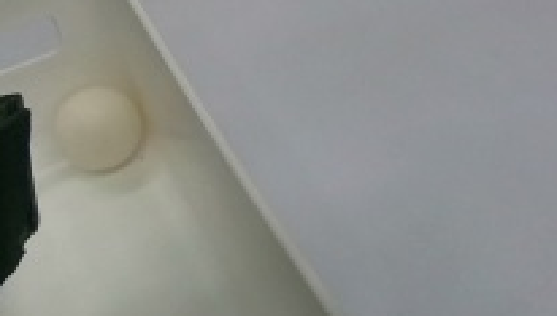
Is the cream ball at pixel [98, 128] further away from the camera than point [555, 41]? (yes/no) No.
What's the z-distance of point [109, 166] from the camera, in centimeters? 28.1 cm.
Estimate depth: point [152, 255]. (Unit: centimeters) 26.2 cm.
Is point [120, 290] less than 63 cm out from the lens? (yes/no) Yes.
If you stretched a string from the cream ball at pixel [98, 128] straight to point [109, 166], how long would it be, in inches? 0.9 in.
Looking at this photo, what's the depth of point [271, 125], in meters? 0.304 m.
